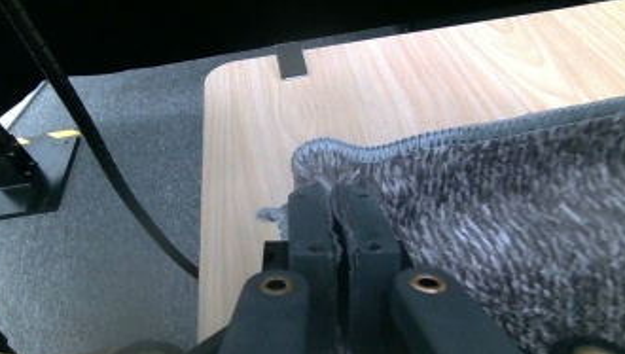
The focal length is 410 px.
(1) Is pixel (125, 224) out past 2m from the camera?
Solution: No.
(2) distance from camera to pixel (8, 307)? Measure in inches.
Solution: Approximately 37.9in.
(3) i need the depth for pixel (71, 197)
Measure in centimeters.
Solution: Approximately 119.5cm.
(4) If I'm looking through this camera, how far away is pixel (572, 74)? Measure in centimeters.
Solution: Approximately 30.6cm.
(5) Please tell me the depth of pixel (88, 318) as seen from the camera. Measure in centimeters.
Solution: Approximately 92.8cm.
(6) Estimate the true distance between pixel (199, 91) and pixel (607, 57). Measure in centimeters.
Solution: Approximately 135.9cm.
